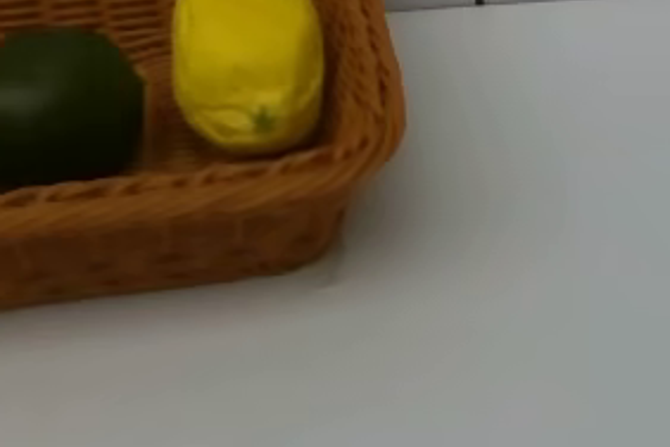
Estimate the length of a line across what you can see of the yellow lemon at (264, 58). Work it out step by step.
Real span ≈ 5.6 cm
Edges: (174, 58), (324, 58)
Apparent span = 324 − 174 = 150 px
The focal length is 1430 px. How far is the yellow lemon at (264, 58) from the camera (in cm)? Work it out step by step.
Distance from the camera = focal length × real span / apparent span = 1430 × 5.6 / 150 = 53.4 cm
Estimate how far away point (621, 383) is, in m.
0.516
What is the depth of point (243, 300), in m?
0.550
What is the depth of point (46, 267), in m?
0.520
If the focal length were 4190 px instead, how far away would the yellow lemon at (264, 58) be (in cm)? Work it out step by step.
Distance from the camera = focal length × real span / apparent span = 4190 × 5.6 / 150 = 156.4 cm
